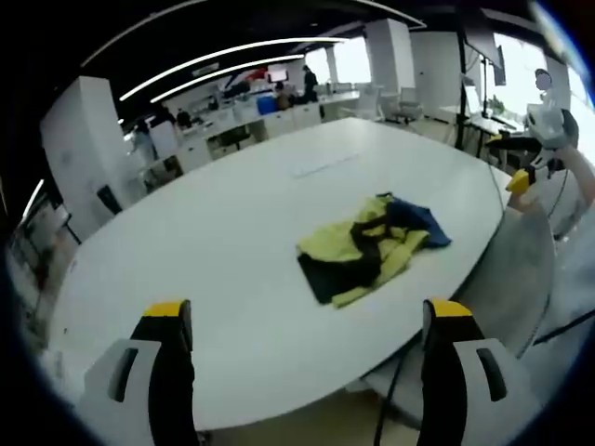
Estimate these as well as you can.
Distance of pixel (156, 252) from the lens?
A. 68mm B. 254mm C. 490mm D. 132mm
C
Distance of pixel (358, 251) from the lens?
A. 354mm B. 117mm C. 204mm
A
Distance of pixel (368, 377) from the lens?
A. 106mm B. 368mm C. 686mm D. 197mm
D
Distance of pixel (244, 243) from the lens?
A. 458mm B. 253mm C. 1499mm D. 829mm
A
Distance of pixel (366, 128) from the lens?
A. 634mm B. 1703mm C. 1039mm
C
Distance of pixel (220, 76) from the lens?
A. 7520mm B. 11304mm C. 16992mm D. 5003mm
D
